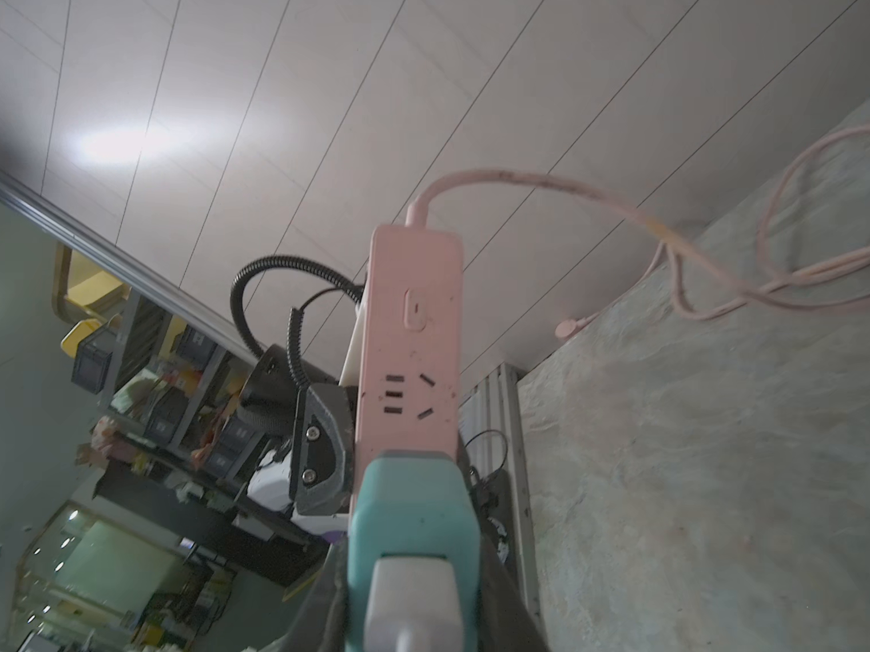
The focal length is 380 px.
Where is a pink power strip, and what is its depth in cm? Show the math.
Location: (409, 395)
Endpoints: (362, 357), (459, 362)
Span in the image = √((459 − 362)² + (362 − 357)²) = 97 px
Real span ≈ 3.9 cm
Distance from the camera = focal length × real span / span in the image = 380 × 3.9 / 97 = 15.3 cm
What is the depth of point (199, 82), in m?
0.545
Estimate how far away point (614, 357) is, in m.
0.469
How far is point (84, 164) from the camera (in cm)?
63.5
